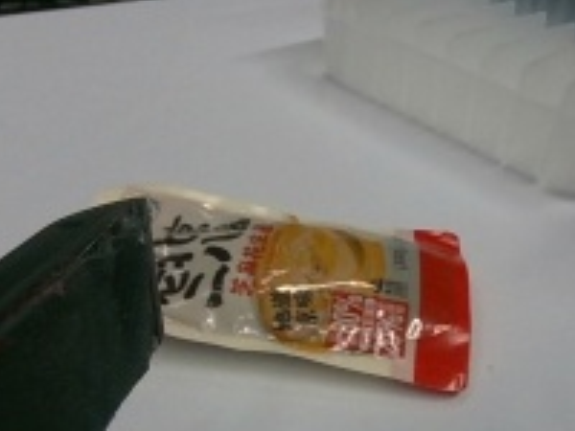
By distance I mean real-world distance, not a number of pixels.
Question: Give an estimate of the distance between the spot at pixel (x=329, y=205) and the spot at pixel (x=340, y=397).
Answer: 0.118m

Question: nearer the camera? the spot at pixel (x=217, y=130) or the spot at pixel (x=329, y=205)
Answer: the spot at pixel (x=329, y=205)

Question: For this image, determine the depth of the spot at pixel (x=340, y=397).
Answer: 0.219m

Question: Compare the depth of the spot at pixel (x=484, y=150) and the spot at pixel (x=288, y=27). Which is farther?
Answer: the spot at pixel (x=288, y=27)

